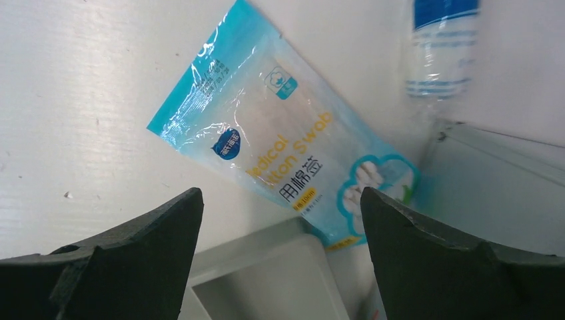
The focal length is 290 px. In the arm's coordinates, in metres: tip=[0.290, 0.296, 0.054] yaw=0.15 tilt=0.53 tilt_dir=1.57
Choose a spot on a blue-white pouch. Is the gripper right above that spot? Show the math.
Blue-white pouch: at (254, 116)
Spot straight below the gripper: (278, 174)
Gap right in the image ≈ -0.013 m
Gap up in the image ≈ 0.033 m
Image right, in the arm's axes = (cos(yaw), sin(yaw)) = (cos(0.15), sin(0.15)) = (0.989, 0.149)
Image up, in the arm's axes = (-sin(yaw), cos(yaw)) = (-0.149, 0.989)
Move = gap right · image right + gap up · image up = -0.013 · (0.989, 0.149) + 0.033 · (-0.149, 0.989) = (-0.018, 0.031) m
Target = tip + move = (0.290, 0.296) + (-0.018, 0.031) = (0.272, 0.327) m
Distance to move = √((-0.018)² + 0.031²) = 0.036 m
Lined up (within 0.02 m)? 0.036 ≥ 0.02, so no
